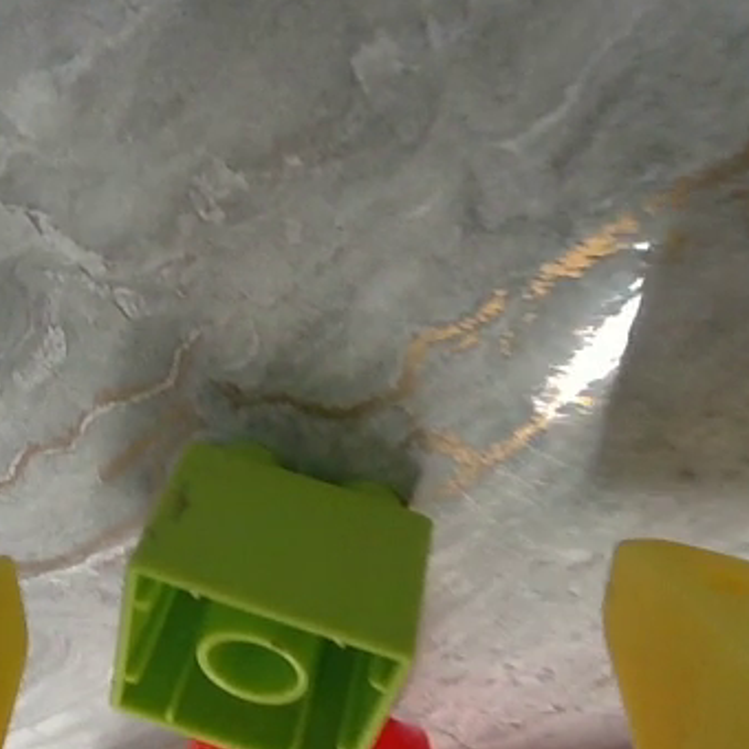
distance from camera to the lime green square brick at <269, 620>? In centimeters, please. Tell me briefly. Answer: 9.6 centimetres.
Gripper-to-lime green square brick at <269, 620> alignment offset, please. In centimeters, please. Reply in plain English. Answer: Needs 0.5 centimetres to the left and 0.5 centimetres down to point at the lime green square brick at <269, 620>.
